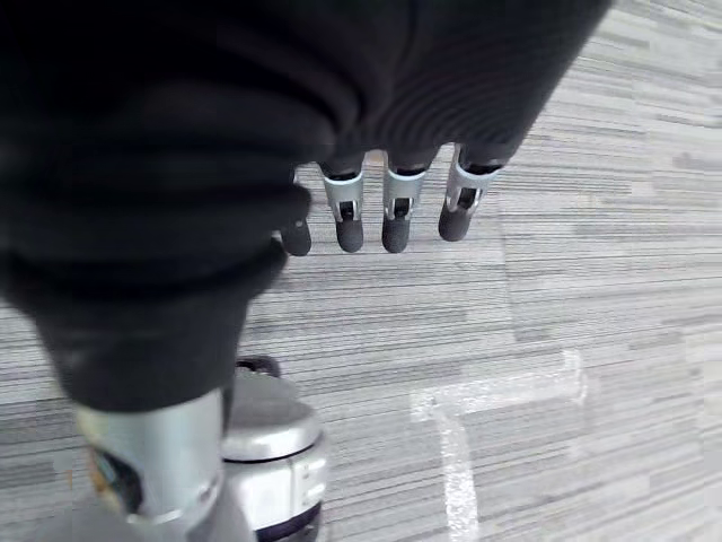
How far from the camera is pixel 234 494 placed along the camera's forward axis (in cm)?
21.5

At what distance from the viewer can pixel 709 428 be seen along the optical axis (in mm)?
828

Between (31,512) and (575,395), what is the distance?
915 mm

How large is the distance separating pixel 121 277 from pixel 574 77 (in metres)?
1.055

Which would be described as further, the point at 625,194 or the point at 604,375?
the point at 625,194

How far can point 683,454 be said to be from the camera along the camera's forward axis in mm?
795

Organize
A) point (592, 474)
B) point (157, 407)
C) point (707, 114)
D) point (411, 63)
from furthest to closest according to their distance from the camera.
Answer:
1. point (707, 114)
2. point (592, 474)
3. point (157, 407)
4. point (411, 63)

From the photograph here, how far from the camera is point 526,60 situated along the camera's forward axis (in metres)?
0.066

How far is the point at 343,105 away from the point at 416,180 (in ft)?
0.280

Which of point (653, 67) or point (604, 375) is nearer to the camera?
point (604, 375)

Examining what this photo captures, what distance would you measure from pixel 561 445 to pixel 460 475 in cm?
23.0

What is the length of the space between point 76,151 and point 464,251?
692mm

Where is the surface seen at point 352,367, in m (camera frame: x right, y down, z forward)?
(0.014, 0.134, 0.599)

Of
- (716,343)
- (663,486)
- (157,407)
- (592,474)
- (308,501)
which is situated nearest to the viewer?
(157,407)

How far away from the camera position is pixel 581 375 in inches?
28.92

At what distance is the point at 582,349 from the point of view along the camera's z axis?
74.3cm

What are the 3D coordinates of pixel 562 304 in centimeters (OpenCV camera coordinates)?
(45.2, 3.3, 74.0)

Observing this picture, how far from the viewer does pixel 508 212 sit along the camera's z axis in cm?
72.5

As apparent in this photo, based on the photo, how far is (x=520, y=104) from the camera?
0.079m

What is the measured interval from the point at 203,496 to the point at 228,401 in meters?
0.050

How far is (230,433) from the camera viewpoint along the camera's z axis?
0.238 m

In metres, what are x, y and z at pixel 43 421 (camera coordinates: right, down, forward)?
(-0.386, 0.172, 0.457)

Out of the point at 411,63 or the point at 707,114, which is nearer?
the point at 411,63
